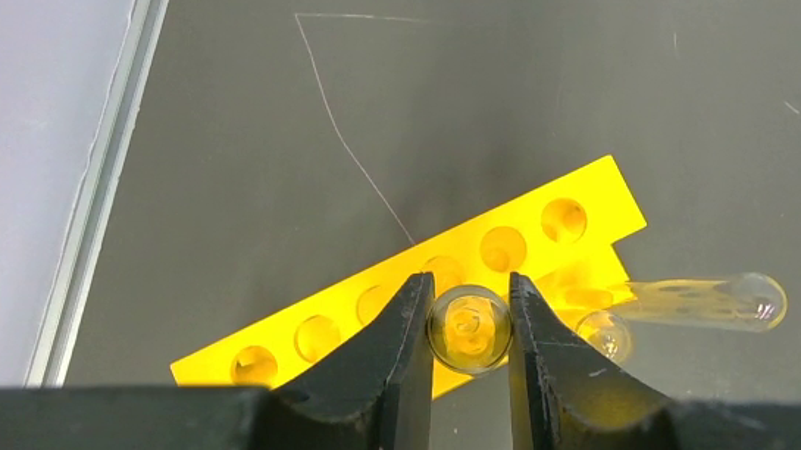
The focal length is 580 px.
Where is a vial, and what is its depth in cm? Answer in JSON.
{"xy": [468, 321], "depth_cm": 12.0}
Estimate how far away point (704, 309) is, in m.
0.188
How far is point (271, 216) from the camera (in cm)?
36.5
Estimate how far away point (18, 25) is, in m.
0.334
